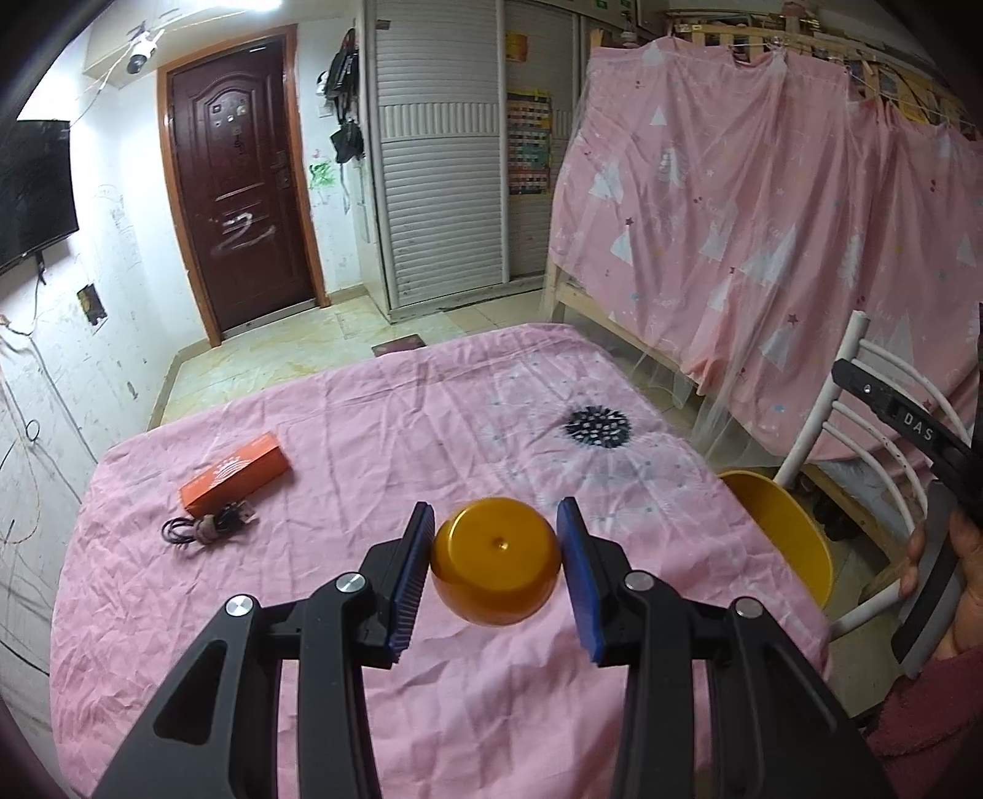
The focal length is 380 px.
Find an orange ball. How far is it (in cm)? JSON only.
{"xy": [494, 570], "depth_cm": 9.6}
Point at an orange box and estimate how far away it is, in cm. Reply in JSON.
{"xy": [235, 473], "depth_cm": 22.4}
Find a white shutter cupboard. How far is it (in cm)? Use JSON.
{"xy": [443, 172], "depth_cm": 167.0}
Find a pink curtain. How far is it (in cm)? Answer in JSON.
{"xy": [767, 233], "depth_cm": 83.4}
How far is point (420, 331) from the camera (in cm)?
200.1
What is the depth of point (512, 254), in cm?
222.8
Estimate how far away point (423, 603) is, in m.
0.185
